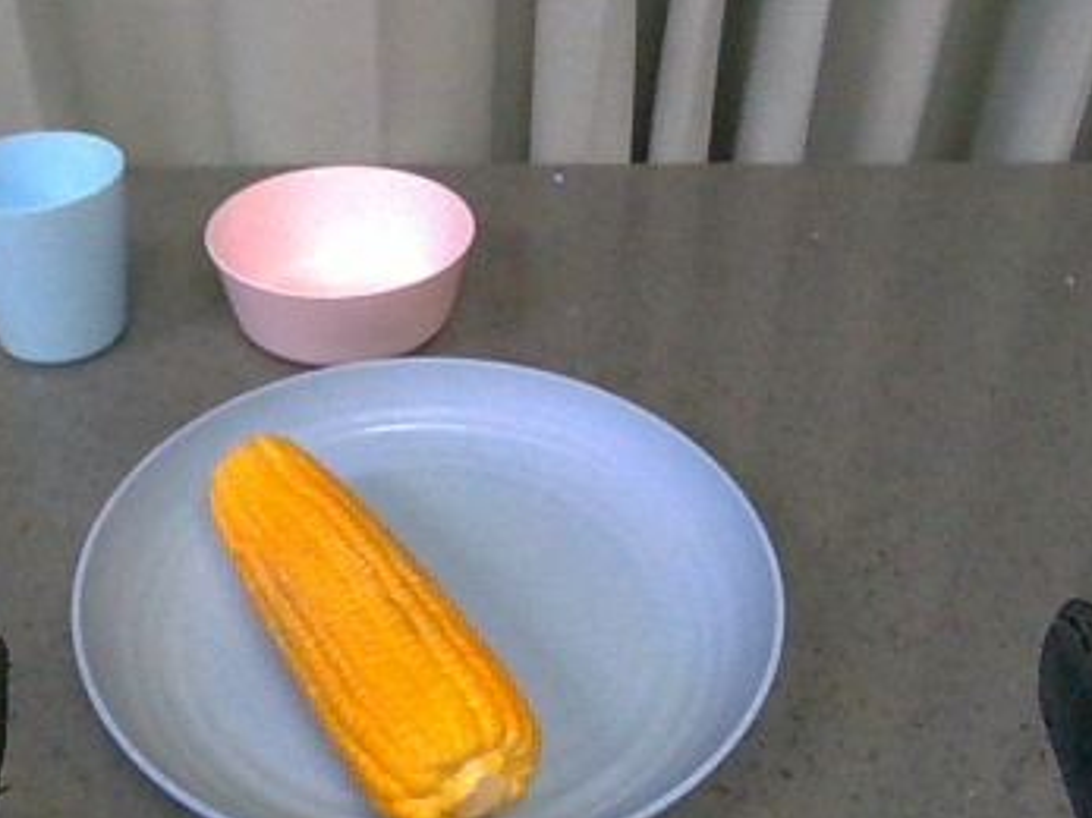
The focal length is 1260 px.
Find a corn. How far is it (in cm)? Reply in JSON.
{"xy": [369, 624], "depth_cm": 35.6}
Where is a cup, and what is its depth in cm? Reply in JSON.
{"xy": [33, 243], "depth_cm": 51.2}
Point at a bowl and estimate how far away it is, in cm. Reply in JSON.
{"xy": [338, 253], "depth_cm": 61.3}
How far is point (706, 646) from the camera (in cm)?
39.6
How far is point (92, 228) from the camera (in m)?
0.522
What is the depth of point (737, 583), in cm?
40.6
